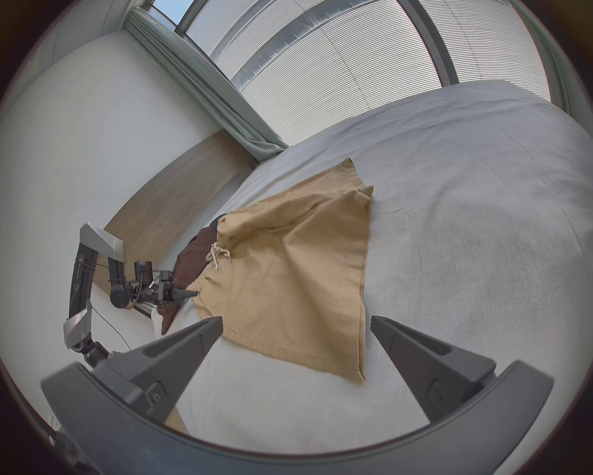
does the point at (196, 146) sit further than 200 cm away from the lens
no

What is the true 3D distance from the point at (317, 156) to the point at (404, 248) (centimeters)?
54.3 cm

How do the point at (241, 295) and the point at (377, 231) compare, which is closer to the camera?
the point at (377, 231)

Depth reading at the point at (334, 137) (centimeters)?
66.3 cm

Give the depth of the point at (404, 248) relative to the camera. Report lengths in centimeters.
16.3 cm

